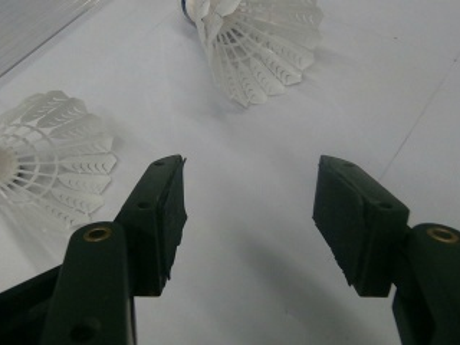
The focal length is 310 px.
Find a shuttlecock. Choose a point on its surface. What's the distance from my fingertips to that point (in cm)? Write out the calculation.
Where the fingertips would meet: at (249, 196), depth ≈ 11.2 cm
Shuttlecock: at (42, 161), depth ≈ 17.8 cm
Ahead = object depth - fingertip depth = 17.8 - 11.2 = 6.6 cm
Right of the fingertips ≈ -11.3 cm
Down from the fingertips ≈ -1.5 cm
Total distance = √(ahead² + right² + down²) = √(6.6² + (-11.3)² + (-1.5)²) = 13.2 cm
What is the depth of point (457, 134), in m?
0.152
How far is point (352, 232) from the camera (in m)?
0.080
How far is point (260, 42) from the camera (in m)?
0.191
